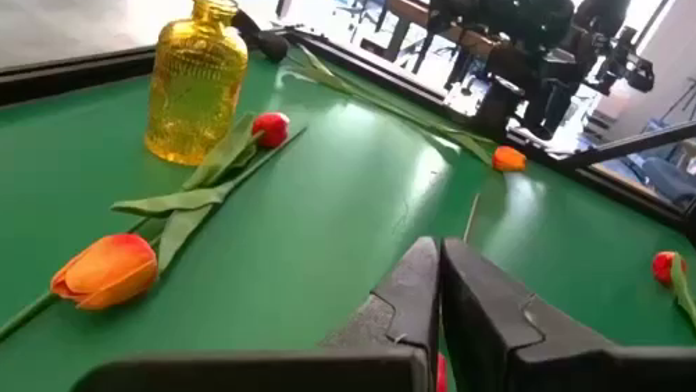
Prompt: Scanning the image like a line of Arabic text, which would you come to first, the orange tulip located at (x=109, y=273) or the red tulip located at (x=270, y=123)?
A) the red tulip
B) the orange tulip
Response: A)

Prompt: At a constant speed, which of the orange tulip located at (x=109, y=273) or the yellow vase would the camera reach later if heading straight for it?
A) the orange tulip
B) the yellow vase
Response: B)

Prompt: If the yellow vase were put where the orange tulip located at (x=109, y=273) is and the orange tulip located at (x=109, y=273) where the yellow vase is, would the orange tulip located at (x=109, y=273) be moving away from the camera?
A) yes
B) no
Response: A)

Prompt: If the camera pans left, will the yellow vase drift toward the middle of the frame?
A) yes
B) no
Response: A)

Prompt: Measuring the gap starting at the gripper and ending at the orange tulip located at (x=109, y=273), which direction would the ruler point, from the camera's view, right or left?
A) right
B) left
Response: B)

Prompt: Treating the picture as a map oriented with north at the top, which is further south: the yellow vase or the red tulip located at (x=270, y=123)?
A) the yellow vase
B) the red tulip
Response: B)

